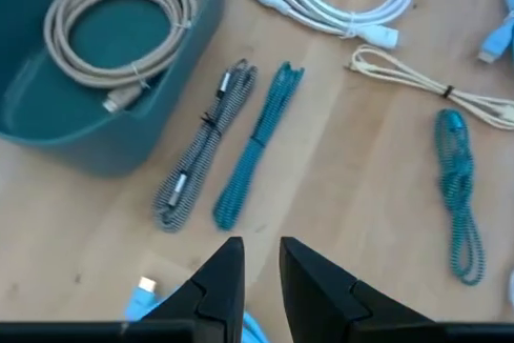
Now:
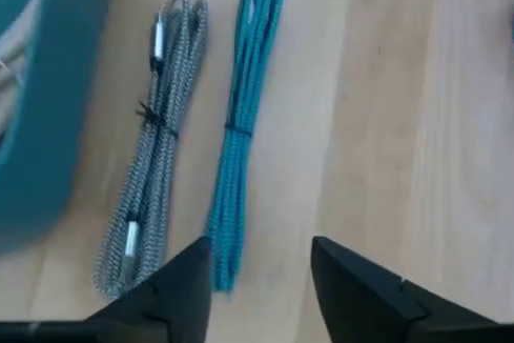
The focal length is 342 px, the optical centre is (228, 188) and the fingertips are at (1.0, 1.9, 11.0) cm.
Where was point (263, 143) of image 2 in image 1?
[270, 154]
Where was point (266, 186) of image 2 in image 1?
[266, 178]
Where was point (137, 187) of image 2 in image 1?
[190, 157]
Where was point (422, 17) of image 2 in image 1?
[381, 109]
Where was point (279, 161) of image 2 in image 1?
[277, 166]
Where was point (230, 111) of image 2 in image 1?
[255, 129]
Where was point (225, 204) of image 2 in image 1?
[239, 179]
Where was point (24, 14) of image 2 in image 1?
[158, 49]
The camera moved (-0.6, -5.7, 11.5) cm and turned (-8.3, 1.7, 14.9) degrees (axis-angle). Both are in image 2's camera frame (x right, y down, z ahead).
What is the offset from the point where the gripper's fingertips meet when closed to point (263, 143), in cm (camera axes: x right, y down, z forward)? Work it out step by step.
In image 1: (270, 154)
Lens distortion: small
Without the rotation = (270, 154) rotated by (8.3, -1.7, -14.9) degrees = (244, 95)
Shift in y = 95 - 143 = -48 px
Pixels from centre = 95 - 188 = -93 px
Depth = (focal length * move down - pixels from centre * move ahead) / shift = (342 * (-5.7) - (-93) * 11.5) / (-48) = (-1949.4 - (-1069.5)) / (-48) = -879.9 / (-48) = 18.3 cm
Right of the camera = (x - centre x) * depth / focal length = (263 - 228) * 18.3 / 342 = 1.9 cm
Down from the camera = (y - centre y) * depth / focal length = (143 - 188) * 18.3 / 342 = -2.4 cm
Offset = (right, down, depth) - fingertips = (1.9, -2.4, 18.3) - (1.0, 1.9, 11.0) = (0.9, -4.3, 7.3) cm
Between the fingers? no
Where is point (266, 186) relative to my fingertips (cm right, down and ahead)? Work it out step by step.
In image 1: (266, 178)
Lens distortion: small
Without the rotation = (266, 178) rotated by (8.3, -1.7, -14.9) degrees = (246, 120)
Shift in y = 120 - 186 = -66 px
Pixels from centre = 120 - 188 = -68 px
Depth = (focal length * move down - pixels from centre * move ahead) / shift = (342 * (-5.7) - (-68) * 11.5) / (-66) = (-1949.4 - (-782)) / (-66) = -1167.4 / (-66) = 17.7 cm
Right of the camera = (x - centre x) * depth / focal length = (266 - 228) * 17.7 / 342 = 2.0 cm
Down from the camera = (y - centre y) * depth / focal length = (186 - 188) * 17.7 / 342 = -0.1 cm
Offset = (right, down, depth) - fingertips = (2.0, -0.1, 17.7) - (1.0, 1.9, 11.0) = (1.0, -2.0, 6.7) cm
Between the fingers? no
